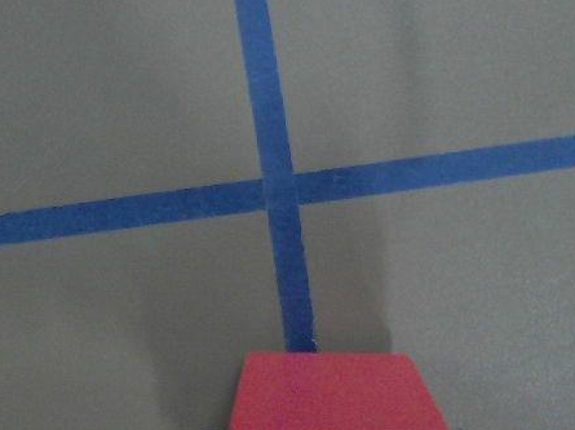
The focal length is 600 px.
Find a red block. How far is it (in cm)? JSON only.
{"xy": [341, 395], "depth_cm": 15.6}
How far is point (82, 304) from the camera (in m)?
0.193
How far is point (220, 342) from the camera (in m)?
0.193
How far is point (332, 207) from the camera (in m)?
0.191
